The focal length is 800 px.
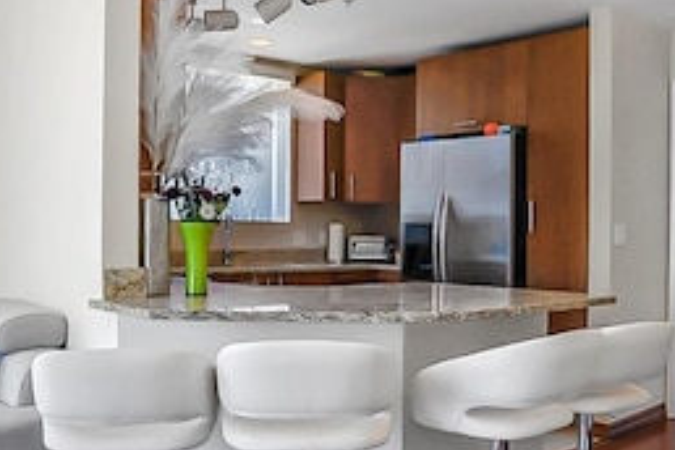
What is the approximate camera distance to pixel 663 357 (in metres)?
2.77

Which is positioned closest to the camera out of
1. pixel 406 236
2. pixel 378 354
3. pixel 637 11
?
pixel 378 354

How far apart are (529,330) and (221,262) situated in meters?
3.06

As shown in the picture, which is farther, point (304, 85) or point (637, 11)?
point (304, 85)

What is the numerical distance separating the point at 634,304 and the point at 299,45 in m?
2.82

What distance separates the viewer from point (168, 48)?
2930 mm

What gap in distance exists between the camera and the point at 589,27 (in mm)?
4560

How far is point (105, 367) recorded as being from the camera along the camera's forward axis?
2.23 meters

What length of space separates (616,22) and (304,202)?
2858 mm

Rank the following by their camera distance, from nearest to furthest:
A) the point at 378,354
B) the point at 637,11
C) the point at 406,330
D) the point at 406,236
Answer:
the point at 378,354
the point at 406,330
the point at 637,11
the point at 406,236

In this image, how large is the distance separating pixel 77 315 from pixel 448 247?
263 cm

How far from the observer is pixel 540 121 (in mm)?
4830

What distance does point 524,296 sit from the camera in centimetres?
308

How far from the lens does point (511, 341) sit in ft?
10.1

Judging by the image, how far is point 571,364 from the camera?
7.74 ft

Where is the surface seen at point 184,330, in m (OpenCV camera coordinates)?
(-0.51, 0.36, 2.76)

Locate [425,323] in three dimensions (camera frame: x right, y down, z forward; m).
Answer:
(0.30, 0.32, 2.63)

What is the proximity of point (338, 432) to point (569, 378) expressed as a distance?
28.1 inches

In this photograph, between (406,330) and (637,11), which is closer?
(406,330)

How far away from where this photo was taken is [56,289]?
10.4ft

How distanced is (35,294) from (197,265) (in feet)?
2.63

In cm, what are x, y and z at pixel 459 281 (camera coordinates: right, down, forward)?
(79, 36, 503)

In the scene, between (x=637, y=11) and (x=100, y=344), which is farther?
(x=637, y=11)
